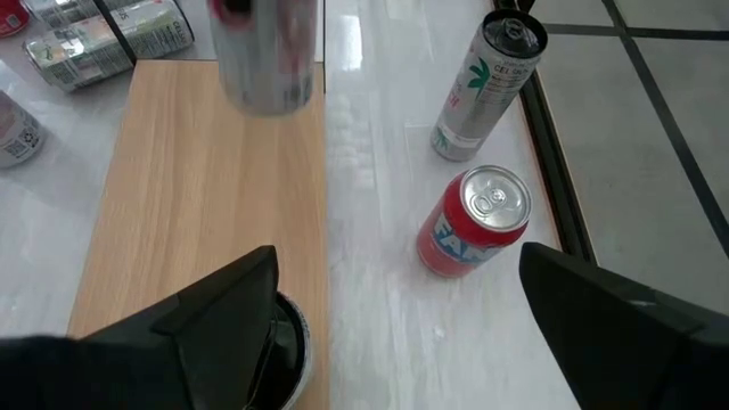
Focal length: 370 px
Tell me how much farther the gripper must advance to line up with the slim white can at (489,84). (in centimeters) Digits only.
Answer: 23.7
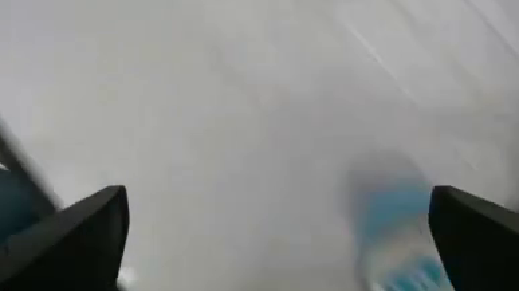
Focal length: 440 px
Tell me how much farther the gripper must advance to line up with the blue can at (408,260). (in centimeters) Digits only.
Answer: 4.6
